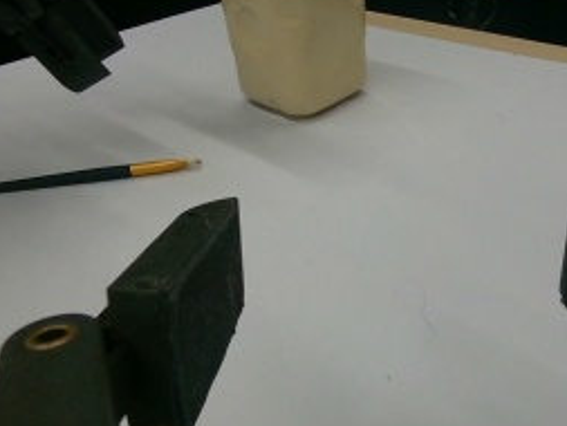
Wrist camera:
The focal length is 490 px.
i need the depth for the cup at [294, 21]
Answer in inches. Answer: 12.0
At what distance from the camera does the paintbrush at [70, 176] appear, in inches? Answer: 12.7
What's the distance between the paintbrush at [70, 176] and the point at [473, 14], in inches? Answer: 71.5
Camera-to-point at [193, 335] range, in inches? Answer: 3.0
